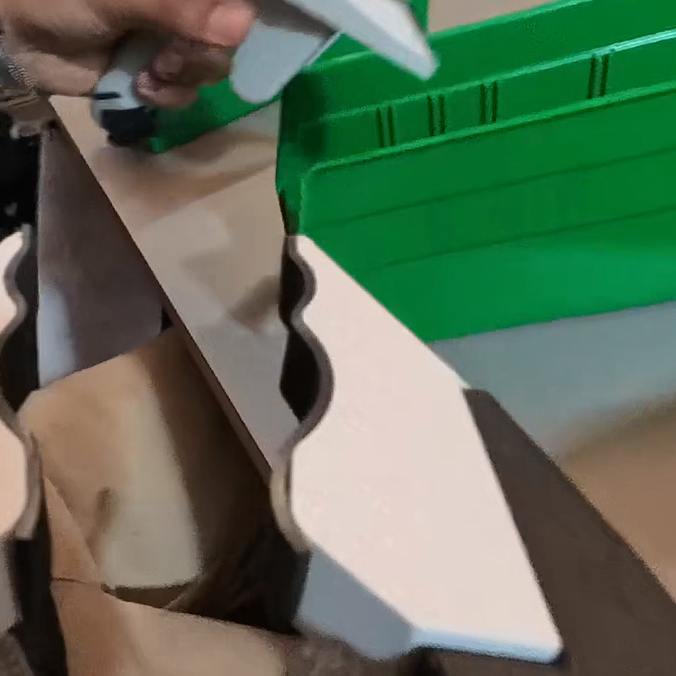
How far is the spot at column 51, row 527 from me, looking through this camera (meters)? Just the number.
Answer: 0.332
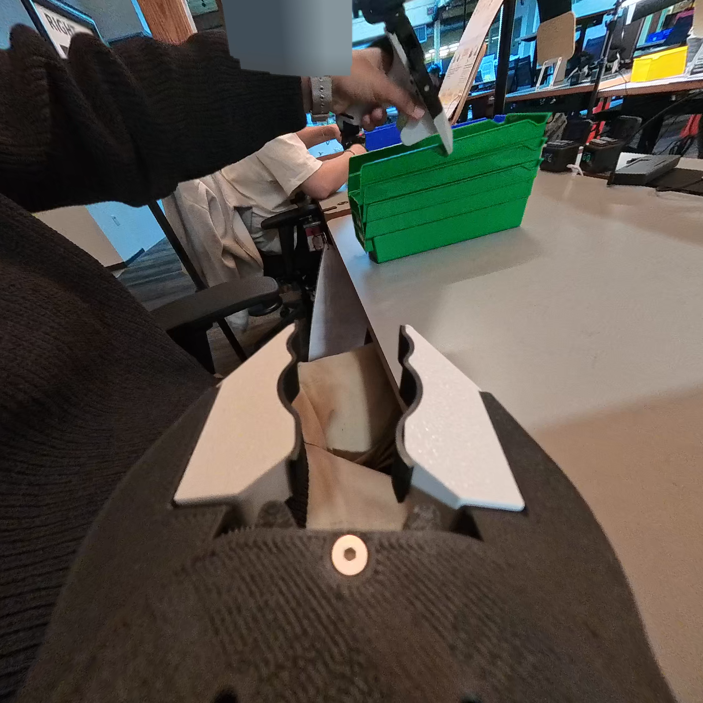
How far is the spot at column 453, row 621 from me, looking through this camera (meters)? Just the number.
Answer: 0.043
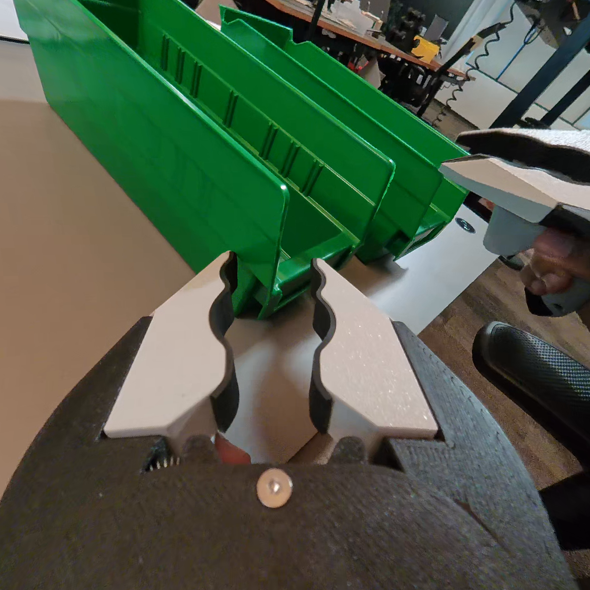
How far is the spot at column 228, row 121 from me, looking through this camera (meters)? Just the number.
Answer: 0.234
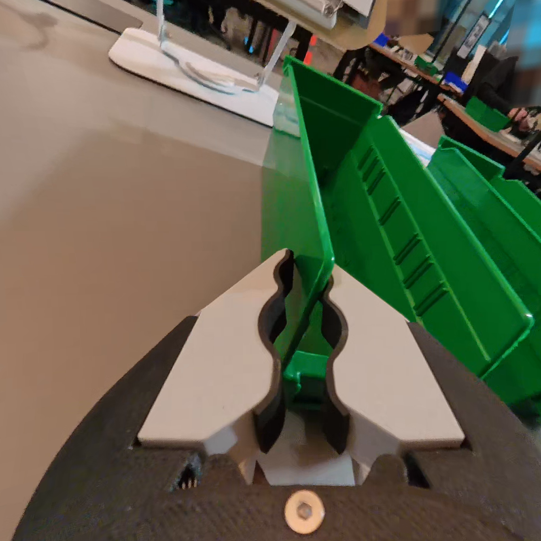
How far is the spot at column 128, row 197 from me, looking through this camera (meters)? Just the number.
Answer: 0.252
